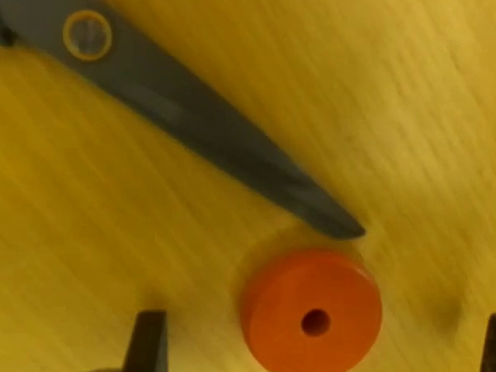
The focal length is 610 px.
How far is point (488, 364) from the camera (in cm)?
15.7
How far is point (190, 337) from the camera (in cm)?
16.8
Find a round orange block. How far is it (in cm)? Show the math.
Location: (312, 312)
Edge pixels: (245, 338), (378, 293)
Size in the image = √((378 − 245)² + (338 − 293)²) = 140 px
Real size ≈ 3.7 cm
Distance from the camera = focal length × real size ÷ size in the image = 610 × 3.7 ÷ 140 = 16.1 cm
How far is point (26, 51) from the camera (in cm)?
13.5
